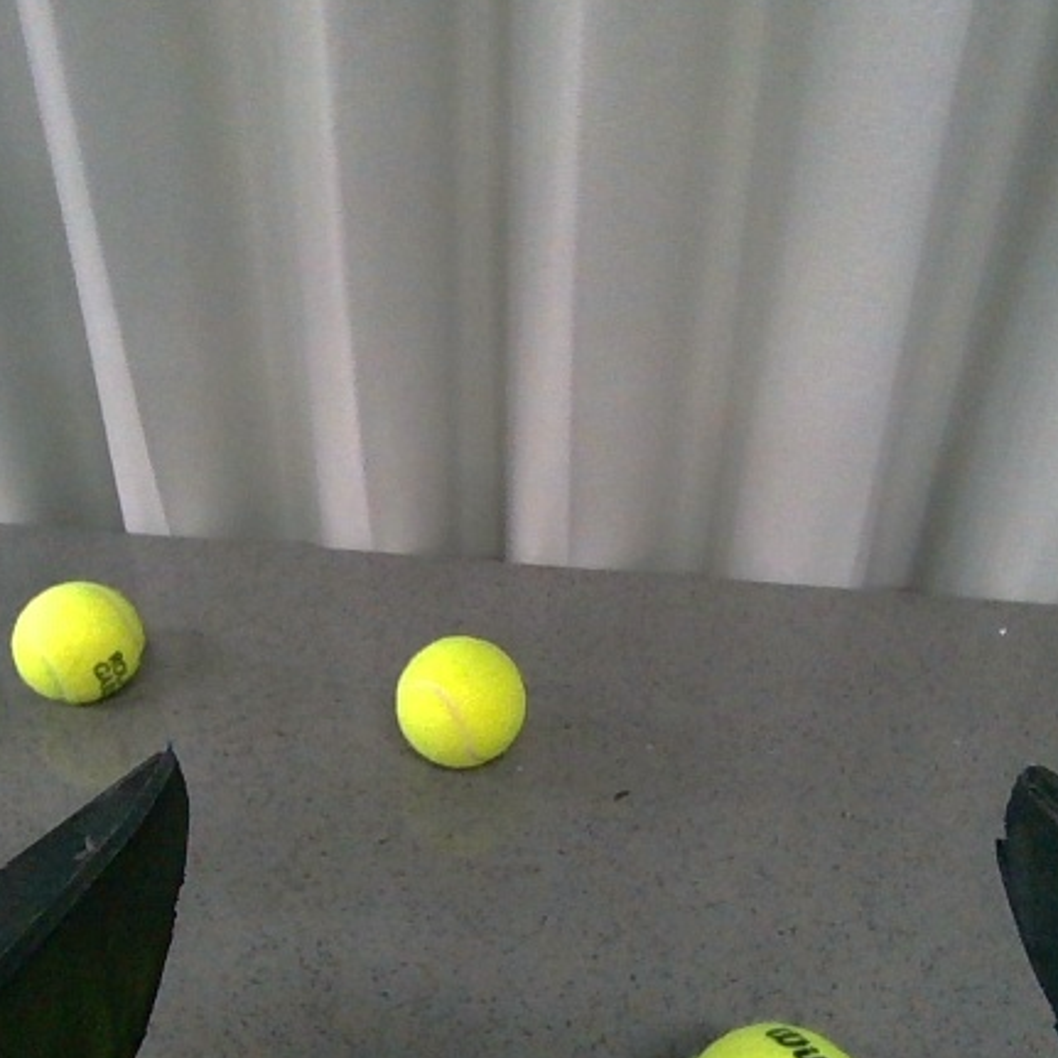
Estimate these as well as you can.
How wide must the gripper open to fit around the ball at 462,691 (m)? Tell me briefly.
From the image, the width of the ball at 462,691 is estimated at 0.07 meters.
